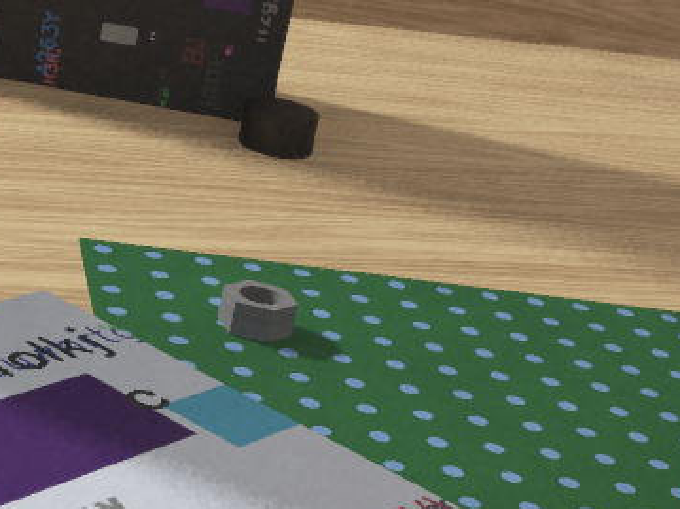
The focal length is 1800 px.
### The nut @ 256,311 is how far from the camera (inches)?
Approx. 20.0 inches.

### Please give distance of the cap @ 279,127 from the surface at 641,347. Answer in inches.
Approx. 6.9 inches.

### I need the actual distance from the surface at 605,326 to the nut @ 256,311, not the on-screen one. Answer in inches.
Approx. 5.2 inches.

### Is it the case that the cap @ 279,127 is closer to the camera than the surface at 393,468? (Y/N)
N.

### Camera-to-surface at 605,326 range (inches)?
Approx. 22.9 inches.

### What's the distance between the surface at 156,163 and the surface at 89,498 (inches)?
Approx. 12.8 inches.

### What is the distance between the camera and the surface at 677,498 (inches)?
Approx. 18.6 inches.

